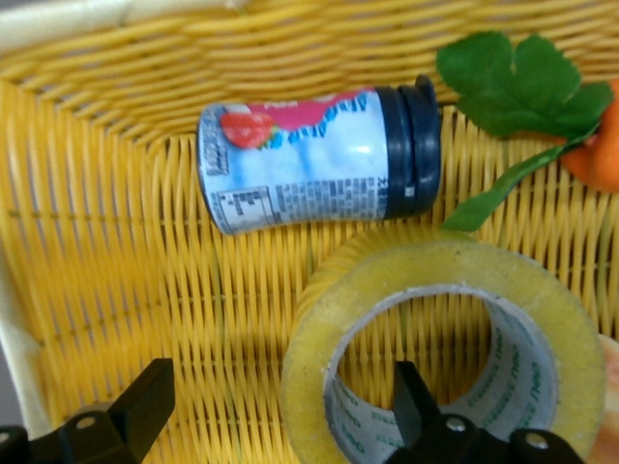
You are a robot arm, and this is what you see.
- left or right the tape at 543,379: right
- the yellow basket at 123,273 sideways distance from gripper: left by 2.8 inches
